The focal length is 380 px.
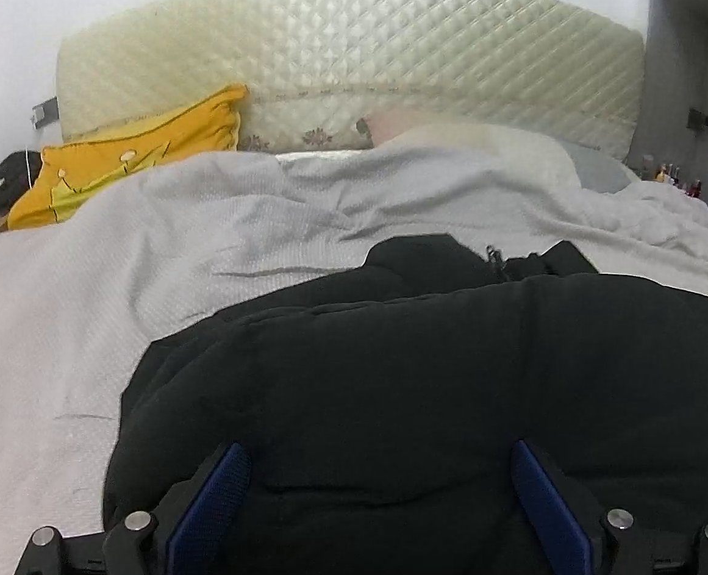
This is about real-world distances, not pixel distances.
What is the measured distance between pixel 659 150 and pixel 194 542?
1.444 metres

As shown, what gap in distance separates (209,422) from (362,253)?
0.325 m

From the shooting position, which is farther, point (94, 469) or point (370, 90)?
point (370, 90)

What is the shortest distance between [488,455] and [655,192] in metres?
0.780

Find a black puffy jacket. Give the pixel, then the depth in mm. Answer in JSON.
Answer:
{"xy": [445, 394], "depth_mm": 125}

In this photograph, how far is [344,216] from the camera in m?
0.451

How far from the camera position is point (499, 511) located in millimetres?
99

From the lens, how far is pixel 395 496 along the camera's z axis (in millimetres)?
107

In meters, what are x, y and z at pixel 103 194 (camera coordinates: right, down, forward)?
(-0.364, -0.148, 0.453)

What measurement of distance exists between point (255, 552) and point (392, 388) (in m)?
0.073

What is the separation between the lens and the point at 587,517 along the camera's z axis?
0.064 metres

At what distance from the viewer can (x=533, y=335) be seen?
0.138 meters

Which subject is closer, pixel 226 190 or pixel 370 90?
pixel 226 190

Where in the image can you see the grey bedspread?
[49, 357]

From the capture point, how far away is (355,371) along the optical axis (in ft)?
0.427

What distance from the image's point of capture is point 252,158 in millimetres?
462

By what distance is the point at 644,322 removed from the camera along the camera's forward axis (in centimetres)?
13.5

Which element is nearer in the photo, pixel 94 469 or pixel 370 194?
pixel 94 469

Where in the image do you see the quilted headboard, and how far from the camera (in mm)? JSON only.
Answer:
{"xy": [354, 58], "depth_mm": 800}

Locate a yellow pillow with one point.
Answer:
[134, 168]

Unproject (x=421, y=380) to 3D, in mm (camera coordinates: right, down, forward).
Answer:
(23, 32, 128)
